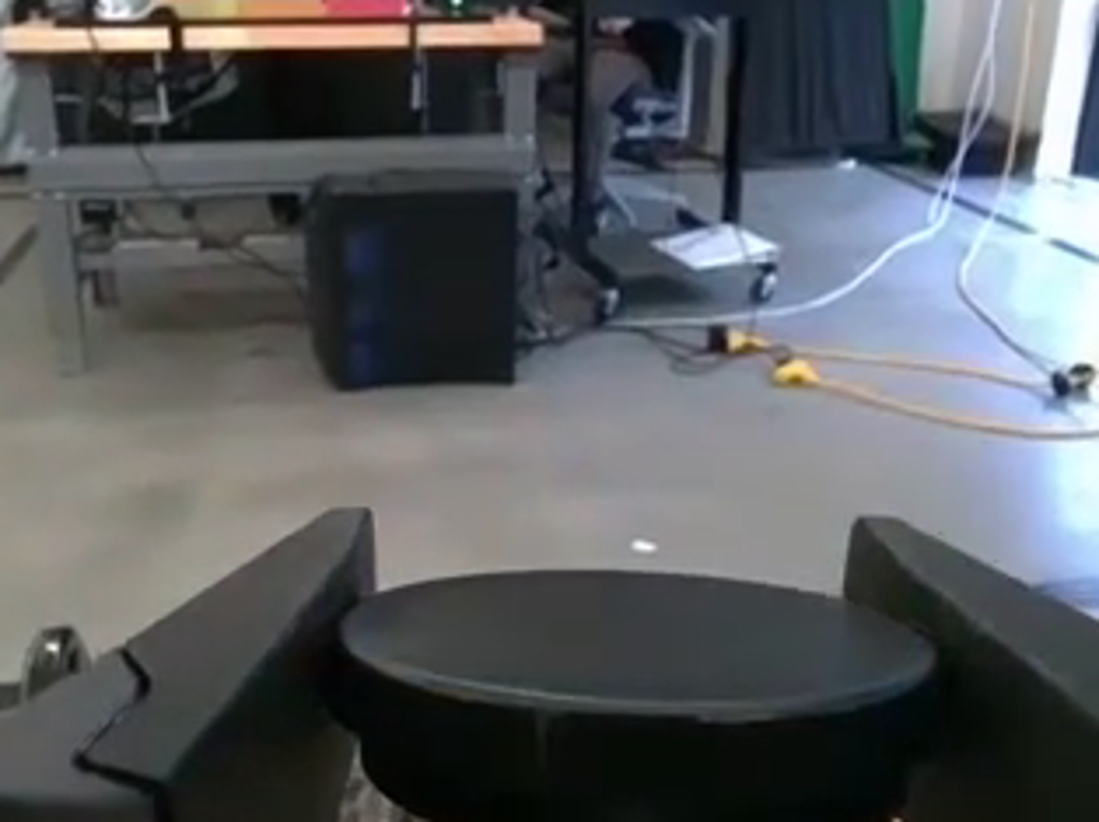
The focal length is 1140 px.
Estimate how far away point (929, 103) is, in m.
5.197
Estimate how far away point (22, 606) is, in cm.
185.6
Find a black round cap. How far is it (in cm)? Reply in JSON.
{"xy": [617, 718], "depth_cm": 7.2}
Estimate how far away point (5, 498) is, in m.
2.203
